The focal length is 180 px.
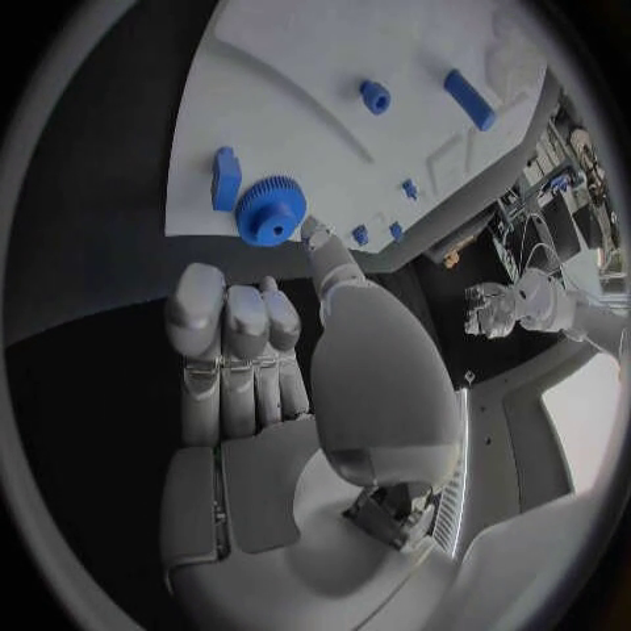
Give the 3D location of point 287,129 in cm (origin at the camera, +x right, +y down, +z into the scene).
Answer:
(-1.5, -9.3, 8.7)

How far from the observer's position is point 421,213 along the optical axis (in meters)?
0.274

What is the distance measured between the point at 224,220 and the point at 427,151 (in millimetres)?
212

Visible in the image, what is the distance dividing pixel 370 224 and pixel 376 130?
144 mm

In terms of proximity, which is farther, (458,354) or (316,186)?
(458,354)

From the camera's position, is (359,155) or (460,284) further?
(460,284)

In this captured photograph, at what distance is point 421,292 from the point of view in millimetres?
2171

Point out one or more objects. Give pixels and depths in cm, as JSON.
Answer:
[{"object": "small blue block", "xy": [226, 176], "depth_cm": 7.3}]

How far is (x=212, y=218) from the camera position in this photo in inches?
4.82

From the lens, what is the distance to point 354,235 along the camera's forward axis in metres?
0.240

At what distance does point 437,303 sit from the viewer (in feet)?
7.478

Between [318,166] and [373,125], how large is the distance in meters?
0.050

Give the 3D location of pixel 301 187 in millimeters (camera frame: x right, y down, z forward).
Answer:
(-8, -87, 136)

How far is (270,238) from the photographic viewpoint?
0.460 ft

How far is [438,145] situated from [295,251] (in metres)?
0.209

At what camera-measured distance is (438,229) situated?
44.1cm

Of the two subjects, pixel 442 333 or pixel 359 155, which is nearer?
pixel 359 155

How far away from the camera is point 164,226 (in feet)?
0.342
